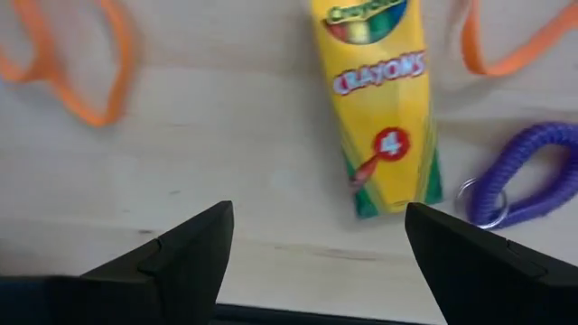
Tell me whether the purple coil or the yellow crayon box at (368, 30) is closer to the end effector's fingertips. yellow crayon box
